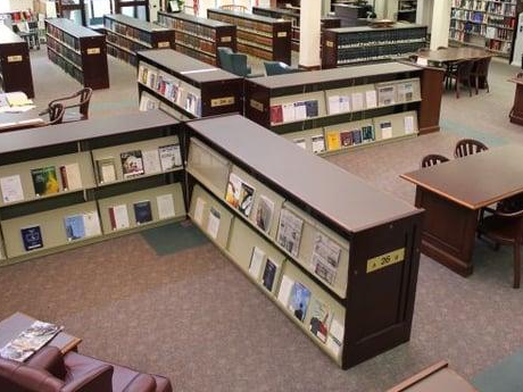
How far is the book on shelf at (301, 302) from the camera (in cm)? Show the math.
Edge pixels: (302, 284), (295, 318)
Physical size ≈ 26.0 cm
Size in the image = sqrt((302 - 295)^2 + (318 - 284)^2) = 35 px
Focal length ≈ 580 px
Distance = focal length * physical size / size in the image = 580 * 26.0 / 35 = 430.9 cm
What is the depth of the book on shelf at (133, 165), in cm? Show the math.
Edge pixels: (130, 150), (134, 176)
Physical size ≈ 25.2 cm
Size in the image = sqrt((134 - 130)^2 + (176 - 150)^2) = 26 px
Distance = focal length * physical size / size in the image = 580 * 25.2 / 26 = 562.2 cm
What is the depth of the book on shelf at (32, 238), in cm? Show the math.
Edge pixels: (29, 226), (34, 250)
Physical size ≈ 21.9 cm
Size in the image = sqrt((34 - 29)^2 + (250 - 226)^2) = 25 px
Distance = focal length * physical size / size in the image = 580 * 21.9 / 25 = 508.1 cm
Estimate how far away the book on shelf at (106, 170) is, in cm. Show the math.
Edge pixels: (104, 158), (108, 183)
Physical size ≈ 23.8 cm
Size in the image = sqrt((108 - 104)^2 + (183 - 158)^2) = 25 px
Distance = focal length * physical size / size in the image = 580 * 23.8 / 25 = 552.2 cm
